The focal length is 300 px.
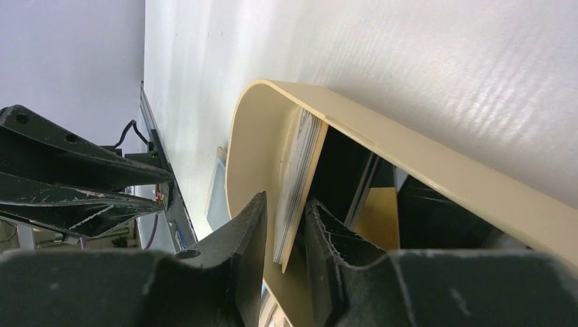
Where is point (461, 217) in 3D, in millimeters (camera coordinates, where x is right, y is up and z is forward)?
(60, -18, 100)

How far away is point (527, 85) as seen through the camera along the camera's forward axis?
9.3 cm

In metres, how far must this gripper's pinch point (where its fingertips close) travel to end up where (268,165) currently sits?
0.053

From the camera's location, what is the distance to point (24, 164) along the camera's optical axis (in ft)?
0.734

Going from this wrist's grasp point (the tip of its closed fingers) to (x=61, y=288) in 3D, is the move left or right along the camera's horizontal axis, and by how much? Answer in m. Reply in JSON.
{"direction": "left", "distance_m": 0.023}

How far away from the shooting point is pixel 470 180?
8.2cm

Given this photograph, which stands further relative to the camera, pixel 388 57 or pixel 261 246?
pixel 388 57

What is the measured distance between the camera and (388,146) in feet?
0.301

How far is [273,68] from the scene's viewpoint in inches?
8.66

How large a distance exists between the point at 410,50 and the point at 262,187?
11.9cm

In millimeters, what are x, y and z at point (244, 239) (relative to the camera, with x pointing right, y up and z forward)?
(-13, -22, 87)

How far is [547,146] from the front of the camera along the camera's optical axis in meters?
0.090

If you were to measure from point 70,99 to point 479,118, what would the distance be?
2.912 ft

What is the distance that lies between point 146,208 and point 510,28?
24.8 cm

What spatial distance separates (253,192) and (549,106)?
0.498ft

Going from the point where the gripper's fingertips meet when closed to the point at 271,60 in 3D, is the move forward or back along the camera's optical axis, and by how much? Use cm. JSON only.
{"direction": "forward", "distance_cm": 7.2}

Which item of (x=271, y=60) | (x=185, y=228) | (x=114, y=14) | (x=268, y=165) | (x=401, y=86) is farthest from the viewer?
(x=114, y=14)

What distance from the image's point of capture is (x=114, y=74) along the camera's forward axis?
0.743m

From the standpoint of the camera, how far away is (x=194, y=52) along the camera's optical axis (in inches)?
14.85

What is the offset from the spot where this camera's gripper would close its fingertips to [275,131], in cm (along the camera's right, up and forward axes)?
(-0.6, 3.8, 4.0)

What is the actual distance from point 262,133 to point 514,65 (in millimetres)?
129

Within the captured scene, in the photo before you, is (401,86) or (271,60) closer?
(401,86)

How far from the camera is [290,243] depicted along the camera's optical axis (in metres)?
0.159

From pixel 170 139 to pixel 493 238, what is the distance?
521 millimetres

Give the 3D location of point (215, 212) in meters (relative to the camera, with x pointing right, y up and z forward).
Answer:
(-0.078, -0.053, 0.322)

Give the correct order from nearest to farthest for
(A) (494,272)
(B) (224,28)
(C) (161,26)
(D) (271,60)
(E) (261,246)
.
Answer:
(A) (494,272)
(E) (261,246)
(D) (271,60)
(B) (224,28)
(C) (161,26)

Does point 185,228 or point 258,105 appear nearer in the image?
point 258,105
